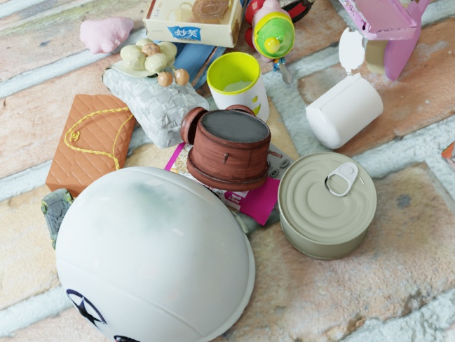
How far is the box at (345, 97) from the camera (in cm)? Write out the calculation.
Endpoints: (363, 37), (315, 135)
Real span ≈ 16.2 cm
Span in the image = sqrt((363 - 315)^2 + (135 - 37)^2) = 109 px
Focal length ≈ 640 px
Depth = focal length * real span / span in the image = 640 * 16.2 / 109 = 95.1 cm
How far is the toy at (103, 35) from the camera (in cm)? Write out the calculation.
Endpoints: (79, 33), (133, 27)
Real span ≈ 10.1 cm
Span in the image = sqrt((133 - 79)^2 + (33 - 27)^2) = 54 px
Depth = focal length * real span / span in the image = 640 * 10.1 / 54 = 119.7 cm
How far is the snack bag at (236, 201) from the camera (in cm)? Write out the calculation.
Endpoints: (177, 146), (276, 203)
Real span ≈ 17.0 cm
Span in the image = sqrt((276 - 177)^2 + (203 - 146)^2) = 114 px
Depth = focal length * real span / span in the image = 640 * 17.0 / 114 = 95.4 cm
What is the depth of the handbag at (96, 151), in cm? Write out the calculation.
Endpoints: (111, 95), (76, 196)
Real span ≈ 17.1 cm
Span in the image = sqrt((111 - 76)^2 + (196 - 95)^2) = 107 px
Depth = focal length * real span / span in the image = 640 * 17.1 / 107 = 102.3 cm
